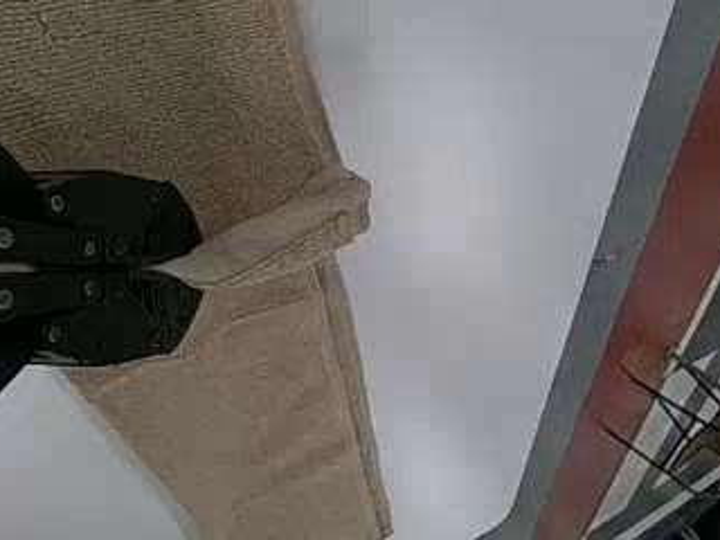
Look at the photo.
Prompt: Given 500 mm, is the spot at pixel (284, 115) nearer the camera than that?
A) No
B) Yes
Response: B) Yes

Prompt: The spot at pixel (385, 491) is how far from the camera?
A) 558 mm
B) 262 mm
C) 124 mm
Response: A) 558 mm

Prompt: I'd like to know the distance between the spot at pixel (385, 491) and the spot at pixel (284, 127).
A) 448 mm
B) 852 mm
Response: A) 448 mm

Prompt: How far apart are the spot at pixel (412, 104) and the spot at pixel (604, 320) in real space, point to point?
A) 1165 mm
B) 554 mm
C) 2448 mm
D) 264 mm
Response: C) 2448 mm

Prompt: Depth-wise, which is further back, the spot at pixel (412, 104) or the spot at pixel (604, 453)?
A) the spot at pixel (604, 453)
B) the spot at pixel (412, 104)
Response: A) the spot at pixel (604, 453)

